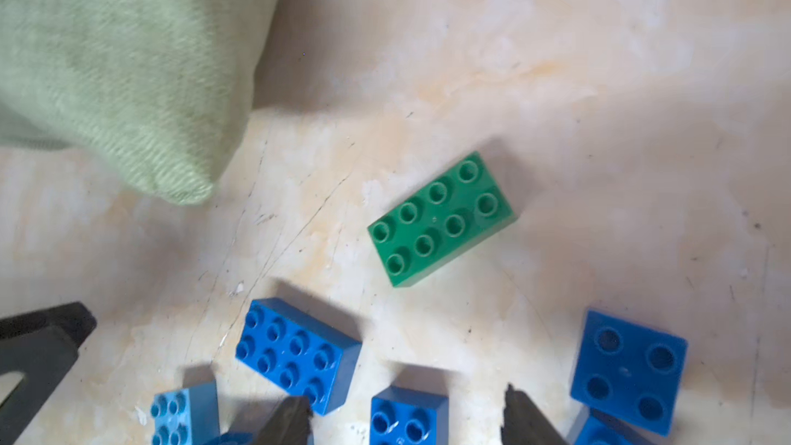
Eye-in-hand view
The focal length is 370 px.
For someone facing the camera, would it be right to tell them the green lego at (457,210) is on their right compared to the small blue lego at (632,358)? yes
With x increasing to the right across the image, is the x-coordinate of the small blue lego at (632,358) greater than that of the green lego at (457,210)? yes
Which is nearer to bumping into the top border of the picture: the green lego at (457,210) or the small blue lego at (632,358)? the green lego
